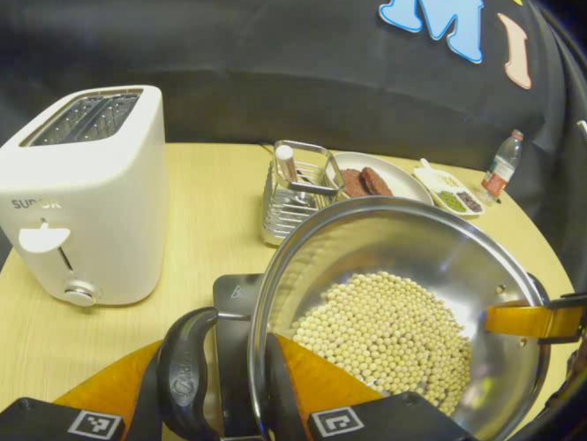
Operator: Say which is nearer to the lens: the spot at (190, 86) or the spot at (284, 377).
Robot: Comparing the spot at (190, 86) with the spot at (284, 377), the nearer to the camera is the spot at (284, 377).
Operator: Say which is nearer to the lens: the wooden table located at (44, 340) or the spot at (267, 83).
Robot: Comparing the wooden table located at (44, 340) with the spot at (267, 83), the nearer to the camera is the wooden table located at (44, 340).
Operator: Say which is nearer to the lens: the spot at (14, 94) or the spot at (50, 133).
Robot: Comparing the spot at (14, 94) with the spot at (50, 133), the nearer to the camera is the spot at (50, 133).
